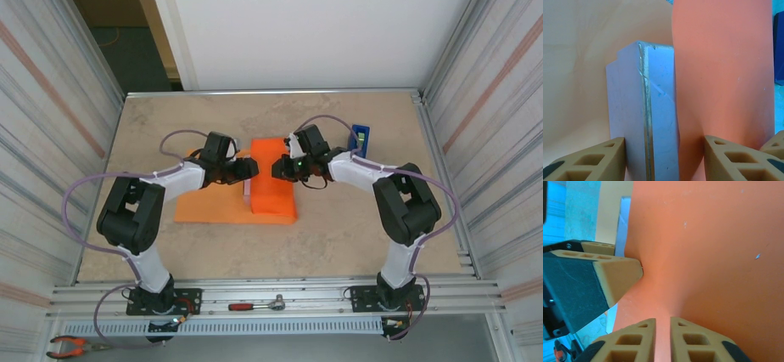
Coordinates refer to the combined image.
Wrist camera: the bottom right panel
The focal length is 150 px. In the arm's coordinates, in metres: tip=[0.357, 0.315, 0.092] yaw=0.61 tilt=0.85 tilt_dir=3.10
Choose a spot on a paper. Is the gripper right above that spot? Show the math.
Paper: at (712, 256)
Spot straight below the gripper: (674, 319)
Error right in the image ~ 0.028 m
Error up in the image ~ 0.042 m
Image right, in the arm's axes = (cos(yaw), sin(yaw)) = (cos(0.61), sin(0.61)) = (0.820, 0.573)
Image up, in the arm's axes = (-sin(yaw), cos(yaw)) = (-0.573, 0.820)
Move = error right * image right + error up * image up = 0.028 * (0.820, 0.573) + 0.042 * (-0.573, 0.820) = (-0.001, 0.050) m
Target = tip + move = (0.357, 0.315) + (-0.001, 0.050) = (0.356, 0.365) m
Length of the move = sqrt((-0.001)**2 + 0.050**2) = 0.050 m
Lined up (within 0.02 m)? 0.050 >= 0.02, so no
